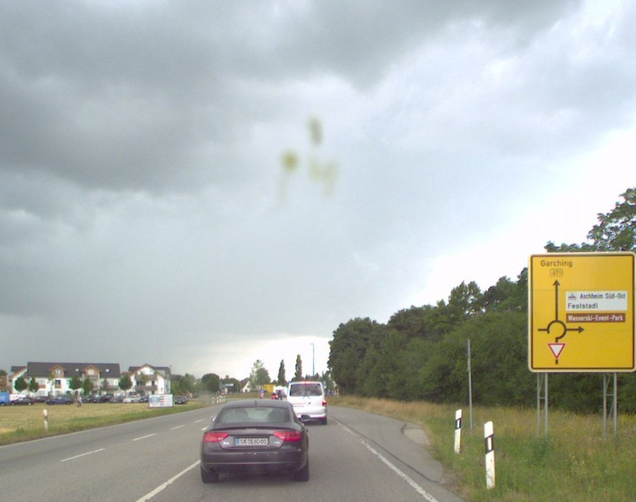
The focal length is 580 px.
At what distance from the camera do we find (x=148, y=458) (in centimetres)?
1300

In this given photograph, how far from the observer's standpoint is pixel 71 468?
1134 centimetres

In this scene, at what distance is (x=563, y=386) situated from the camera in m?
26.7

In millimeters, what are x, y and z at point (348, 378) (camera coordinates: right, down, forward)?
(4140, 17154, 78041)

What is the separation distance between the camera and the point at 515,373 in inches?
1269

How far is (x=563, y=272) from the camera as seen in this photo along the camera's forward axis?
48.5 ft

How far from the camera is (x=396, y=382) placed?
2137 inches

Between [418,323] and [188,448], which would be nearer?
[188,448]

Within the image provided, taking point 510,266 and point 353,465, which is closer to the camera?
point 353,465

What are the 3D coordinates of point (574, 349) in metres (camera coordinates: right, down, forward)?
(6.33, 2.40, 14.37)

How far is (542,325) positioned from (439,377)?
30.4 meters

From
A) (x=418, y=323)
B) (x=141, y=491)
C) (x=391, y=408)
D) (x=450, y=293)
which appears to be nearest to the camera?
(x=141, y=491)

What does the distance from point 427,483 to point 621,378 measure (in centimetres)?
1755

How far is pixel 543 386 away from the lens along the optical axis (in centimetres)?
2689

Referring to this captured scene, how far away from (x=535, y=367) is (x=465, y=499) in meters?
9.77

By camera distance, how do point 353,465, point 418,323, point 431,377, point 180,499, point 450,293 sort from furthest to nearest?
point 418,323, point 450,293, point 431,377, point 353,465, point 180,499

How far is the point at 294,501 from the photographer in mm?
7497

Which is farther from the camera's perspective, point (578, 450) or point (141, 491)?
point (578, 450)

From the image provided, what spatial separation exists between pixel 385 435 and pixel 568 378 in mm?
11863

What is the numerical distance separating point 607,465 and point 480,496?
4.16 m

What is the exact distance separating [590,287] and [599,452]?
4.88 meters

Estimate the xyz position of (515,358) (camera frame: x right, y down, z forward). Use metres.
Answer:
(10.50, 5.64, 30.67)

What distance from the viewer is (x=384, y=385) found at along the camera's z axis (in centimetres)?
5690
